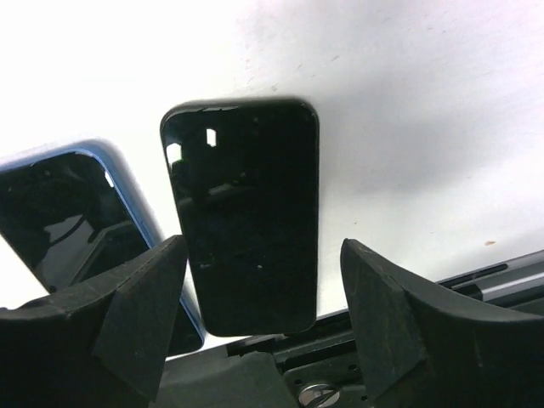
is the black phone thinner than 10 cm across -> Yes.
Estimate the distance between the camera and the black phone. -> 17.3 cm.
